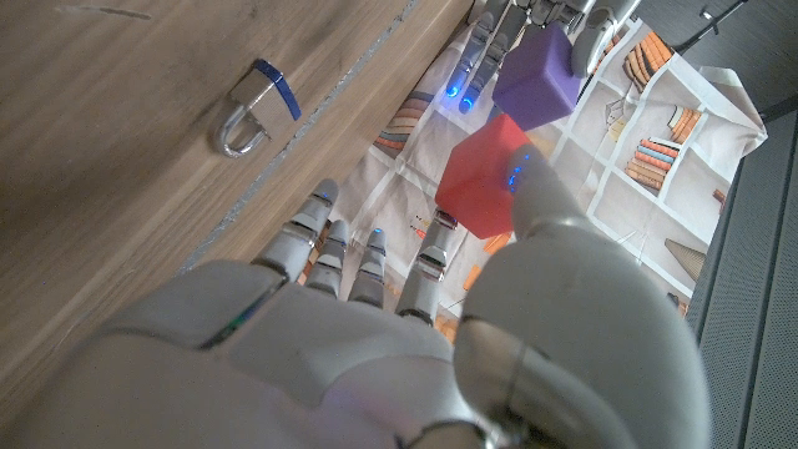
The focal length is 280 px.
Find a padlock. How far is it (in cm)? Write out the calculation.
Location: (262, 94)
Edges: (216, 133), (286, 82)
Size in pixels = √((286 - 216)² + (133 - 82)²) = 87 px
True size ≈ 6.6 cm
Depth = focal length · true size / size in pixels = 280 · 6.6 / 87 = 21.2 cm
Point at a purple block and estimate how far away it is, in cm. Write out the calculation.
Location: (536, 92)
Edges: (513, 51), (572, 110)
Size in pixels = √((572 - 513)² + (110 - 51)²) = 83 px
True size ≈ 5.8 cm
Depth = focal length · true size / size in pixels = 280 · 5.8 / 83 = 19.6 cm
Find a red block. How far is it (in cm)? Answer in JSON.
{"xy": [471, 197], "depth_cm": 13.5}
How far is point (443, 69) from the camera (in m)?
0.68
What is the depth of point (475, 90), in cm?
27.8
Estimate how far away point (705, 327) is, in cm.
121.3
